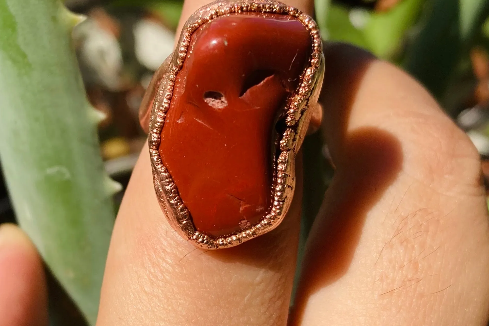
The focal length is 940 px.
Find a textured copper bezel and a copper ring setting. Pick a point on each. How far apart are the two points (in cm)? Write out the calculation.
Textured copper bezel: pixel (284, 142), depth ≈ 11.9 cm
Copper ring setting: pixel (233, 119), depth ≈ 11.6 cm
Gap across the image ≈ 0.7 cm
Depth gap = 11.9 - 11.6 = 0.3 cm
Total distance = √(gap across the image² + depth gap²) = √(0.7² + 0.3²) = 0.8 cm
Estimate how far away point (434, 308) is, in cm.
12.7
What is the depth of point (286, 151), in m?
0.119
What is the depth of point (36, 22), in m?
0.134
